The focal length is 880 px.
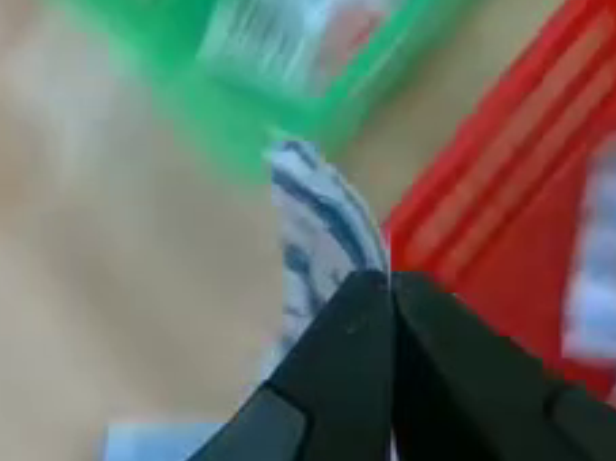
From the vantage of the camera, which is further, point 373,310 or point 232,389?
point 232,389

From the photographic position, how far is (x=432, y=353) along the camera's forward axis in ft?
0.280

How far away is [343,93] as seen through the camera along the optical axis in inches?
9.54

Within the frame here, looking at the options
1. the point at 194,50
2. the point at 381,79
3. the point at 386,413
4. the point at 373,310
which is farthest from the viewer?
the point at 194,50

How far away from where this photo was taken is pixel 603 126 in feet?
0.827

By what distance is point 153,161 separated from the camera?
0.308 meters

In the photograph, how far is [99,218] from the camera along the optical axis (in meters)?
0.311

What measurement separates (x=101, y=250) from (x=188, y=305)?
0.129 ft

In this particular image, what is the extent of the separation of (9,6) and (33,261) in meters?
0.103

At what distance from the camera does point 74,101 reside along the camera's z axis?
0.323 metres

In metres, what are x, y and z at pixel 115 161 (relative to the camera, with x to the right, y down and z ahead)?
(-0.068, -0.025, 0.313)

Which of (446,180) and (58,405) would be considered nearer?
(446,180)

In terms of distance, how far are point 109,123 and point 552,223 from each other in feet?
0.520

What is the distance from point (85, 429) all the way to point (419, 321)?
231mm

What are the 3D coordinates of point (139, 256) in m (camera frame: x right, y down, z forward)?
(-0.057, 0.008, 0.303)

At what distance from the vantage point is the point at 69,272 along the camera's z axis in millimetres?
312

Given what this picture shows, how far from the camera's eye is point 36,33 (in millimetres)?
334

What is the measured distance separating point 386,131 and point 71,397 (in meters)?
0.138

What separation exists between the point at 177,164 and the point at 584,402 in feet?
0.798

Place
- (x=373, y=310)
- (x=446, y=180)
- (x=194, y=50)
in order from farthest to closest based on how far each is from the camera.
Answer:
(x=194, y=50)
(x=446, y=180)
(x=373, y=310)

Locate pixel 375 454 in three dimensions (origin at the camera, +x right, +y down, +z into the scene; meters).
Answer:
(0.005, 0.016, 0.066)

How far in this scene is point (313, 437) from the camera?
68 mm

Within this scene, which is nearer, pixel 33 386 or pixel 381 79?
pixel 381 79
